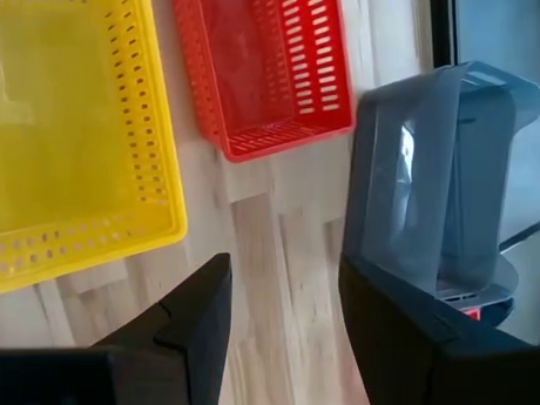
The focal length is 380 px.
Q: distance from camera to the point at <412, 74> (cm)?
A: Somewhere near 41.7 centimetres.
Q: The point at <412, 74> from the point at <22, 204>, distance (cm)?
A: Close to 38.6 centimetres.
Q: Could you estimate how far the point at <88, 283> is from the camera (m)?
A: Somewhere near 0.247 metres.
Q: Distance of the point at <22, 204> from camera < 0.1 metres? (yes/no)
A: no
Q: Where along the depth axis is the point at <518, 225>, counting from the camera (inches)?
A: 100.1 inches or so.
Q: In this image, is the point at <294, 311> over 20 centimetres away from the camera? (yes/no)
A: yes
